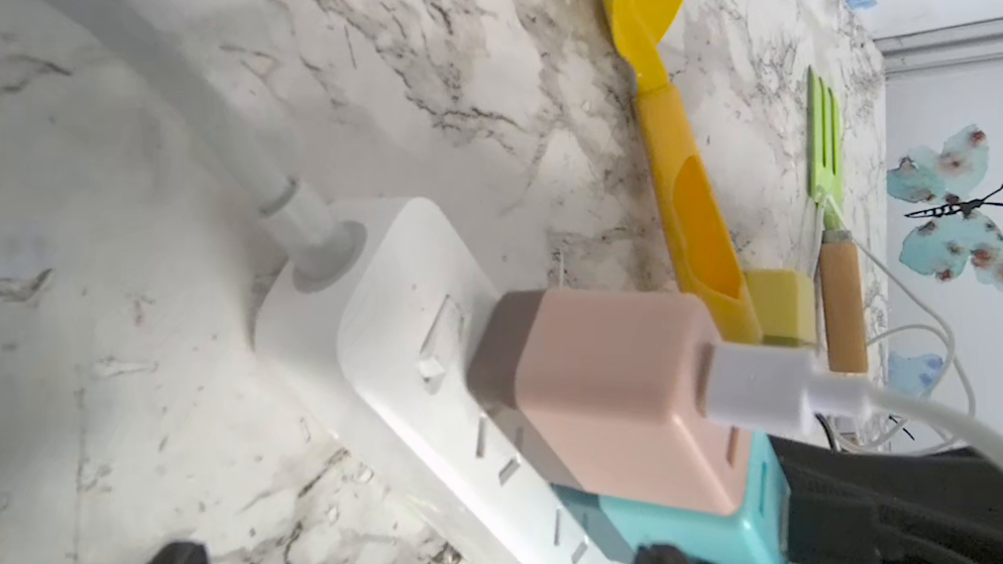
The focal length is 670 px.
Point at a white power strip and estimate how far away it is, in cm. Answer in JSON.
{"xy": [370, 343], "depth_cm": 12.3}
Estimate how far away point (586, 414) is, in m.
0.12
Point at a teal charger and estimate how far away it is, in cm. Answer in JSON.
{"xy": [739, 541], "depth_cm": 13.5}
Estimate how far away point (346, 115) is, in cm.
15.7
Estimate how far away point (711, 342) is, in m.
0.13
